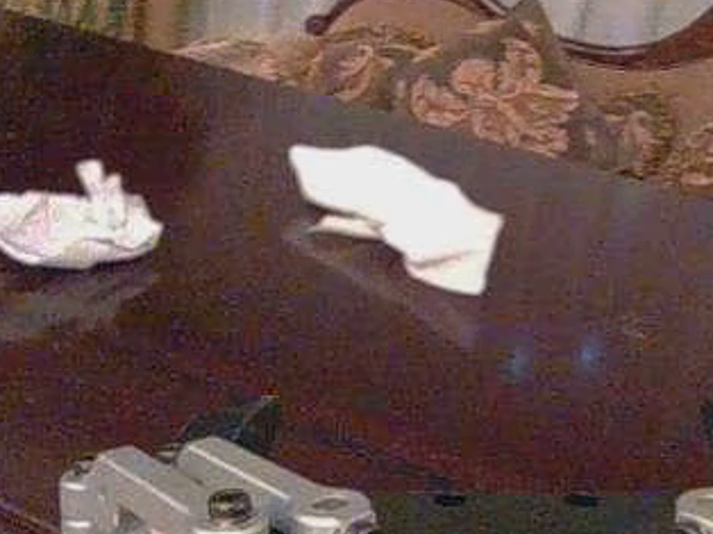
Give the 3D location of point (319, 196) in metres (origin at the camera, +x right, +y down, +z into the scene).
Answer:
(-0.018, -0.036, 0.456)

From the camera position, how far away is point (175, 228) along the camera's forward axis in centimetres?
42.2

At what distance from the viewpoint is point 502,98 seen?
5.025 ft

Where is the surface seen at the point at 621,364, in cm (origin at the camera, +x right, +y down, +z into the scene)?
(10.6, 3.9, 35.1)

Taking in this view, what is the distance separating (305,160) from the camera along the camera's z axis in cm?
46.5

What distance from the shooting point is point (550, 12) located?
2.395 m

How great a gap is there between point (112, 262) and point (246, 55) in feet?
4.702

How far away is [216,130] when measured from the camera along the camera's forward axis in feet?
1.846

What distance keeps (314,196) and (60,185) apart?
0.124 m

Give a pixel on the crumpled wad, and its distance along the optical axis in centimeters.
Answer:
(66, 226), 36.4 centimeters

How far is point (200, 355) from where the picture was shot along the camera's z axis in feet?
1.065

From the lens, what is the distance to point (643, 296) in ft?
1.362

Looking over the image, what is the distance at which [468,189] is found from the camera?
1.699 feet

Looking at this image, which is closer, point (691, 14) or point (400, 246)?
point (400, 246)

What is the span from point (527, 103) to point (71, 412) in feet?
4.377

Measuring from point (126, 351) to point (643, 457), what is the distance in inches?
7.14

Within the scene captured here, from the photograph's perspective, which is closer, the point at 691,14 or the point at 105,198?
the point at 105,198

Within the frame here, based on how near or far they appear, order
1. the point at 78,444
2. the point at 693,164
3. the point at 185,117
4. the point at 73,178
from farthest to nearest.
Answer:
the point at 693,164 > the point at 185,117 > the point at 73,178 > the point at 78,444
